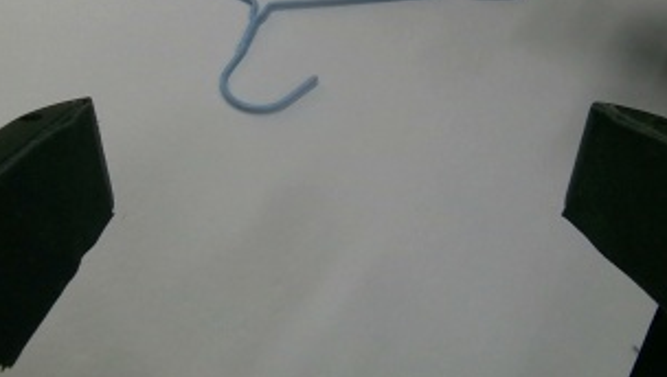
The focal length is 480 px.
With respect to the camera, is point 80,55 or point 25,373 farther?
point 80,55

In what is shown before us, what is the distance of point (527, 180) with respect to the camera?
0.28 m

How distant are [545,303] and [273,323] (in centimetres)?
13.3

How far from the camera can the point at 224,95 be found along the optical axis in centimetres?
28.7

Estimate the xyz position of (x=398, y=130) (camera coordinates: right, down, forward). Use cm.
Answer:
(3.9, -3.5, 29.0)

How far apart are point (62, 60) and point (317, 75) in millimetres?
163

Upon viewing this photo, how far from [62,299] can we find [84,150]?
6.58 inches

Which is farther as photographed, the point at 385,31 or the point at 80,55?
the point at 385,31

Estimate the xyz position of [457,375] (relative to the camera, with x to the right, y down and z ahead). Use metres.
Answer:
(0.055, 0.083, 0.218)

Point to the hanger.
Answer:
[257, 12]

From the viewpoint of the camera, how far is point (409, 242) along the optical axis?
250mm

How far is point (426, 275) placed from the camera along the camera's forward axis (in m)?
0.24

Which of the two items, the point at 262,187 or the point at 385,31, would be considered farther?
the point at 385,31

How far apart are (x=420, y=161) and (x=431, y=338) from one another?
0.330 feet

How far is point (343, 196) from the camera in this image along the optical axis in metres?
0.26

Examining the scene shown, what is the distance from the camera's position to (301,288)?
23.0 centimetres

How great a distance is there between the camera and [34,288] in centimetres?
6.8

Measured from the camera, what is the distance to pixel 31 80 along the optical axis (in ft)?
0.92
